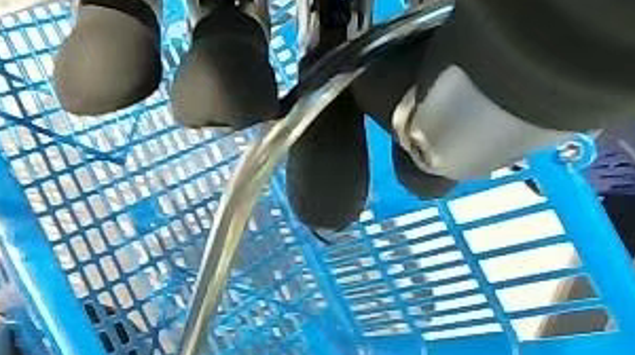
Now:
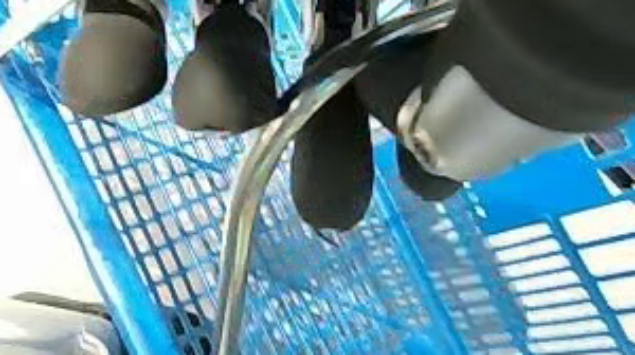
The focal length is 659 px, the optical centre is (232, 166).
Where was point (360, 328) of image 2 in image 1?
[260, 315]
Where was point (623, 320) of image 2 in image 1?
[500, 292]
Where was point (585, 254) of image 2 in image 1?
[468, 234]
